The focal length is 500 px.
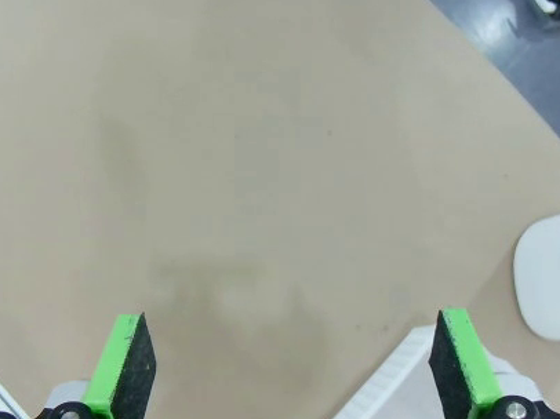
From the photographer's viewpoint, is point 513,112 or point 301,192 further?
point 513,112

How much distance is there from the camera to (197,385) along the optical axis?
1.369 ft

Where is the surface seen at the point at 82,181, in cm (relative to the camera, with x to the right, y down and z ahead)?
(-17.9, -2.4, 43.0)

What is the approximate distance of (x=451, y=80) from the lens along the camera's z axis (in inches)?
20.00

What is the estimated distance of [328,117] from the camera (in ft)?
1.564

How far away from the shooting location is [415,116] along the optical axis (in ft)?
1.615

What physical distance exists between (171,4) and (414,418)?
472 mm

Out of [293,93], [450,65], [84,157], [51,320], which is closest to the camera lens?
[51,320]

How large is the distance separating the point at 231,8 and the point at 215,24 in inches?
0.95

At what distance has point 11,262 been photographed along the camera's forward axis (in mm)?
408

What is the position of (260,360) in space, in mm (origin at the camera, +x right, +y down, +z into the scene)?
(-18, 133, 429)

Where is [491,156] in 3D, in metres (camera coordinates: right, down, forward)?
(0.225, -0.055, 0.500)

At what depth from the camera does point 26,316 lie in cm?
40.2

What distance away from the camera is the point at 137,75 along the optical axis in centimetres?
45.4

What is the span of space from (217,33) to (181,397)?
0.344 metres

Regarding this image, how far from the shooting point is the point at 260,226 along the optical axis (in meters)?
0.449

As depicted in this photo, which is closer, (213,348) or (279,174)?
(213,348)

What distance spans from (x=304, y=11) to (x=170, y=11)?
13.8 centimetres

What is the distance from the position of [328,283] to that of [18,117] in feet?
1.088

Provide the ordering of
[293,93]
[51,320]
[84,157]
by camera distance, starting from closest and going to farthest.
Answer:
[51,320], [84,157], [293,93]

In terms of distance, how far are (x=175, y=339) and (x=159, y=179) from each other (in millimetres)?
142

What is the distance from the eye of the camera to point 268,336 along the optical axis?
0.434m

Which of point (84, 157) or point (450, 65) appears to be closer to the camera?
point (84, 157)
